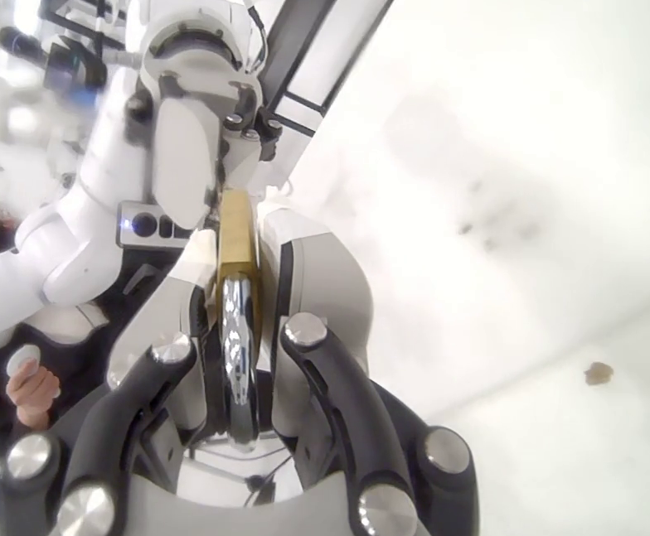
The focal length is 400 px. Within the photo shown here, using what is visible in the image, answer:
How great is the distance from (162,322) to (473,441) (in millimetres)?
257

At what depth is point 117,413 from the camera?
0.07 metres

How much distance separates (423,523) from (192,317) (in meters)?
0.06

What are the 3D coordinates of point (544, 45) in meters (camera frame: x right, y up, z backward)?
(0.158, 0.160, -0.302)

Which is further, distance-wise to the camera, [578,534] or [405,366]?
[405,366]

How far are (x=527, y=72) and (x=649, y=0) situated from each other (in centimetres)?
7.8

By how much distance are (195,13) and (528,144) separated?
0.25m

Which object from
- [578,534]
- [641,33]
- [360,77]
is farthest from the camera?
[360,77]

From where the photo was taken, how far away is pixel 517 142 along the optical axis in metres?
0.30

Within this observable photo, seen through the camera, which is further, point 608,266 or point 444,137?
point 444,137

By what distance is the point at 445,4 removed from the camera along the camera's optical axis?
0.39m

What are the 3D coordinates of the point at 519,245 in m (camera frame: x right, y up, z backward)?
(0.127, 0.015, -0.288)

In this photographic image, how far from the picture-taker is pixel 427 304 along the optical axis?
0.34 metres

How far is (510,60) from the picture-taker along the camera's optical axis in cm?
32.2

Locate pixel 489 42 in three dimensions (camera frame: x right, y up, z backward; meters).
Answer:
(0.135, 0.186, -0.342)

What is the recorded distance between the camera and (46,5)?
0.81 metres

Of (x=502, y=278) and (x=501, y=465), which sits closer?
(x=501, y=465)

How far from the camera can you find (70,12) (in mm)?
878

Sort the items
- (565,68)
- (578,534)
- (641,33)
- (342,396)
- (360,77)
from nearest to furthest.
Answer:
(342,396) < (578,534) < (641,33) < (565,68) < (360,77)

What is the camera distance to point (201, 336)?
0.294 feet

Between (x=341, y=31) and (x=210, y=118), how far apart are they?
85.46 inches

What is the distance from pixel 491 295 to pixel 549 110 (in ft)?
0.43

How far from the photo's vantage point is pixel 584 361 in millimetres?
245
